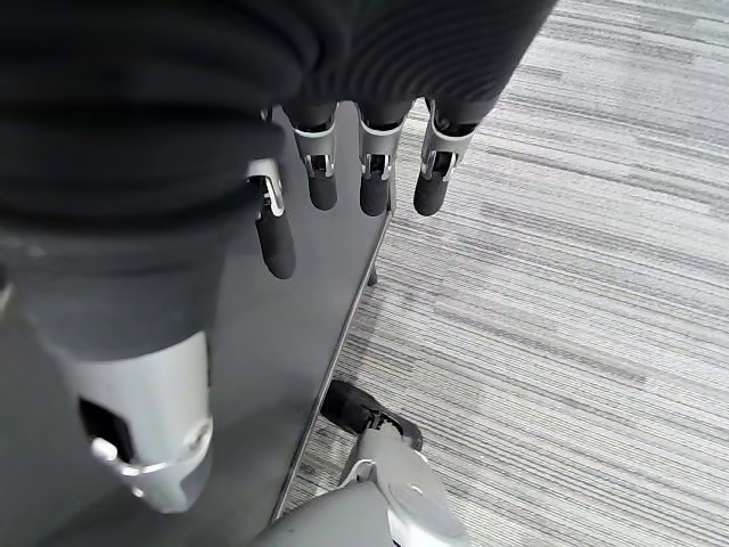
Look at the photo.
Estimate how far from the lens the spot at pixel column 257, row 264 is. (in millimeters)
Answer:
186 mm
what's the real distance the spot at pixel column 639, row 369 to the spot at pixel column 554, row 206
(in millimeters)
Answer:
299 mm
Are the camera and the spot at pixel column 420, row 264 separated by more than 1400 mm?
Answer:
nope
Can you tell if the spot at pixel column 562, row 56 is closer to the camera than the spot at pixel column 448, row 130?
Answer:
nope
Can you measure the spot at pixel column 562, row 56 to the spot at pixel column 509, row 251 (millimeters)?
Answer:
430 mm
What's the distance between the spot at pixel column 420, row 264 and the spot at pixel column 448, row 130 (millimeters)?
Answer:
558 mm
What's the distance from my viewpoint to the spot at pixel column 554, row 206 (millimeters)?
Answer:
649 mm
Give me the range from the camera to the spot at pixel column 509, row 251. (in millimeters)
Answer:
640 mm
